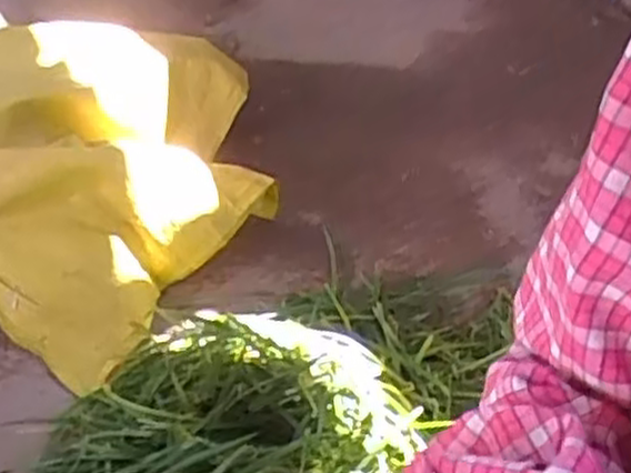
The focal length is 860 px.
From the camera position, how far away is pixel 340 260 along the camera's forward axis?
1.145 m

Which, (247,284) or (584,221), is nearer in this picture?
(584,221)

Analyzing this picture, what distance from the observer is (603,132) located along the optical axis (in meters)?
0.284

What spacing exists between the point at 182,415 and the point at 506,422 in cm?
62.9

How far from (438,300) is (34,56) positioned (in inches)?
25.40

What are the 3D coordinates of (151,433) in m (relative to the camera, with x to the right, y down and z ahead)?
(-0.165, 0.198, 0.872)

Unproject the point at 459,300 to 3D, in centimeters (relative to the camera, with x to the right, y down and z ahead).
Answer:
(18.3, 8.1, 109.3)

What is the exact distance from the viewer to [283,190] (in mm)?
1181

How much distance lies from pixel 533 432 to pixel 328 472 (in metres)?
0.556

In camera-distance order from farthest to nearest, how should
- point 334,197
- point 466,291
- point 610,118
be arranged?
point 334,197 > point 466,291 > point 610,118

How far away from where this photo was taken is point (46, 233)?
106.8cm

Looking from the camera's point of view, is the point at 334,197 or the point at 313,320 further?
the point at 334,197

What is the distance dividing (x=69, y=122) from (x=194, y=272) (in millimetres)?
244

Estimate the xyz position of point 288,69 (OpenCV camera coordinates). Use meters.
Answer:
(-0.046, -0.285, 1.474)

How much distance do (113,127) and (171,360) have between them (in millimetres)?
353

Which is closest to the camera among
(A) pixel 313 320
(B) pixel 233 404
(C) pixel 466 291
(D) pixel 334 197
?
(B) pixel 233 404

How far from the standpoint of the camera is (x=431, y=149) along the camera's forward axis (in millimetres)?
1321

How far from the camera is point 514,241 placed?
118.6cm

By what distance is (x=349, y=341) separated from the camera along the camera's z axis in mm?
900

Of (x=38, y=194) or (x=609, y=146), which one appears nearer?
(x=609, y=146)

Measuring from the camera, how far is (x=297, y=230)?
117.6 cm

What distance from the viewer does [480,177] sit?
130.0cm

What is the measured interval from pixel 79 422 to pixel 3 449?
85mm
